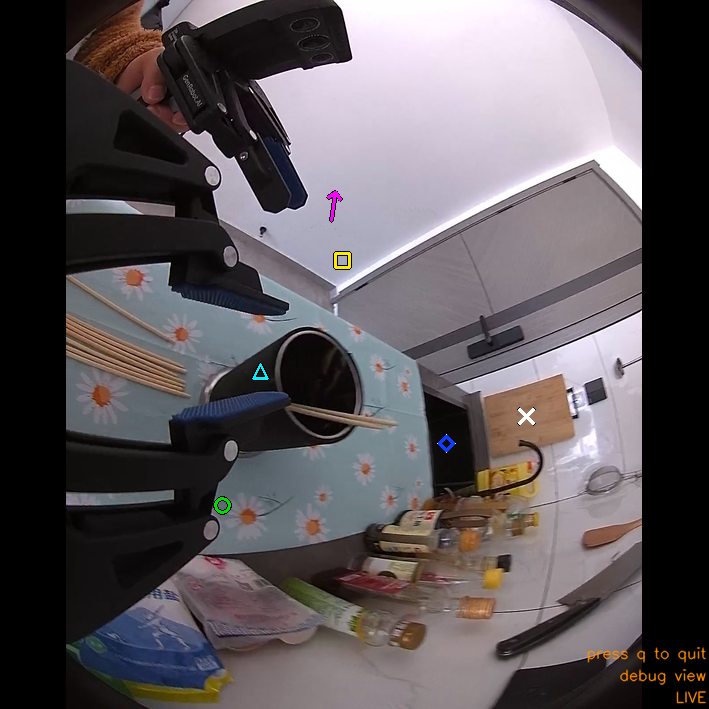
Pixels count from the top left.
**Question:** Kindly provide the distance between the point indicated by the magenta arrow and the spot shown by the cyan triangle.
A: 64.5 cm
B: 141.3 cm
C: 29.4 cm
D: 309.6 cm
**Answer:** B

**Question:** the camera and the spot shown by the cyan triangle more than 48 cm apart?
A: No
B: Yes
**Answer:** A

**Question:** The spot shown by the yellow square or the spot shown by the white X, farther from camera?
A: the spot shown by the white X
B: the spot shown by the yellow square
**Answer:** B

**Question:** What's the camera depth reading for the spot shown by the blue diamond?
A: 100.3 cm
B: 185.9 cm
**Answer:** A

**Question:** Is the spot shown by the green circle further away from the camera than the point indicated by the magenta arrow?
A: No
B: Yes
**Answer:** A

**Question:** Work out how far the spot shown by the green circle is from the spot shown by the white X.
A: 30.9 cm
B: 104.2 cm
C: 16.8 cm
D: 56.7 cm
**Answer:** B

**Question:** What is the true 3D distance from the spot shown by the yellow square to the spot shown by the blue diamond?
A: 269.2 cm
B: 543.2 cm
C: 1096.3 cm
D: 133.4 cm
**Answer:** D

